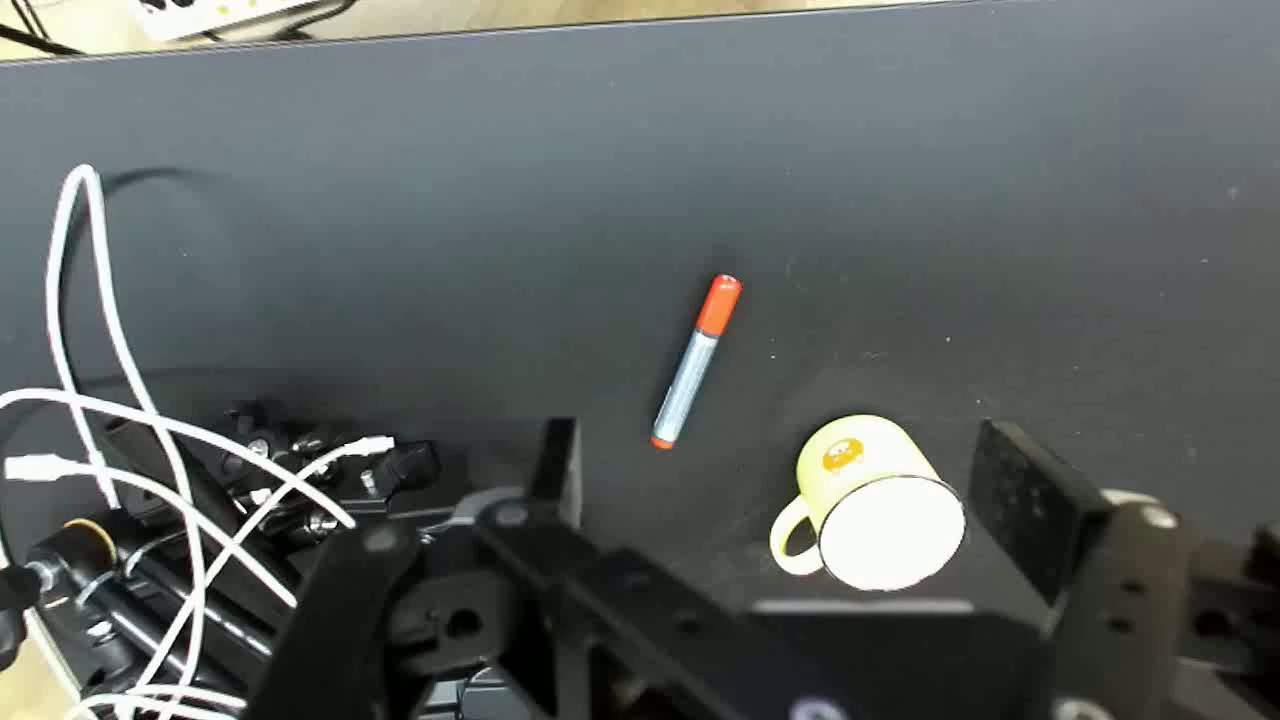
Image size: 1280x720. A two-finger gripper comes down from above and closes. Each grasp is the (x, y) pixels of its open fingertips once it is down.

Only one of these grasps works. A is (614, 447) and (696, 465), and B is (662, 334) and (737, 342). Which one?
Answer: B

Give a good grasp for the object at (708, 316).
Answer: [[665, 352], [716, 367]]

